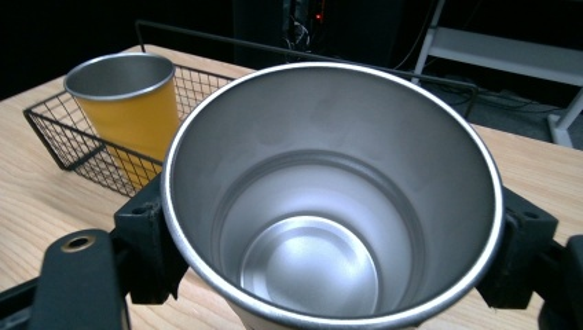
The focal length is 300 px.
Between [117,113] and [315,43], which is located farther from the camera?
[315,43]

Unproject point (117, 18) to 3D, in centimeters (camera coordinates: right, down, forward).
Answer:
(-57.0, -48.1, 97.5)

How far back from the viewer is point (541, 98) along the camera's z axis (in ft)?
5.527

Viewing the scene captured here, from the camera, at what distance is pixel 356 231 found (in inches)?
4.68

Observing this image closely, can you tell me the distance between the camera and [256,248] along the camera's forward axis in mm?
116

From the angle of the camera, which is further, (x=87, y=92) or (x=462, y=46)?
(x=462, y=46)

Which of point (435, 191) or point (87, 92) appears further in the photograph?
point (87, 92)

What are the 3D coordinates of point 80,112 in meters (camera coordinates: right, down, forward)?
(-0.289, -0.072, 0.407)

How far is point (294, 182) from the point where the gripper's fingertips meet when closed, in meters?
0.008

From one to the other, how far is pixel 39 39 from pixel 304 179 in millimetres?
1032

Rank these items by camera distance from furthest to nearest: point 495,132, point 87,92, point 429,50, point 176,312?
1. point 429,50
2. point 495,132
3. point 87,92
4. point 176,312

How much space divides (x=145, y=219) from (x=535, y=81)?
7.185 feet

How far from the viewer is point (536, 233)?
0.064 m

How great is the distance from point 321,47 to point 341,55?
0.488 ft

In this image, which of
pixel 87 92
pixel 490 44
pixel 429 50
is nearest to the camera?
pixel 87 92

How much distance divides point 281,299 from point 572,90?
2190 mm

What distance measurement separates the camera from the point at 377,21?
1.484 meters

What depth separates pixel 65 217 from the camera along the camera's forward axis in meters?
0.277

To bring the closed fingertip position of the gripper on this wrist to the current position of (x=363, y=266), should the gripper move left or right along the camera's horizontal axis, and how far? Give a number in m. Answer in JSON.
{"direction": "right", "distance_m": 0.018}

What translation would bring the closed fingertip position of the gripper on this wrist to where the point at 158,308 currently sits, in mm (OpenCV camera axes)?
(-106, 99, 106)

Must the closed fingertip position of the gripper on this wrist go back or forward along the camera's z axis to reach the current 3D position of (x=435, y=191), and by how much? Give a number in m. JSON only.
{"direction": "back", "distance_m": 0.026}

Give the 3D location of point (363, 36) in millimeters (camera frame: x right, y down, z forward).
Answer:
(392, -693, 1609)

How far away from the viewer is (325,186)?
11.7 centimetres

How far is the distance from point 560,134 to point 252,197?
1.834 m

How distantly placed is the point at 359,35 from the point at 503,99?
2.993ft

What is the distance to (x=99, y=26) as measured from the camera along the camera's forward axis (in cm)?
93.2

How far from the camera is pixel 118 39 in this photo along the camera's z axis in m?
1.001
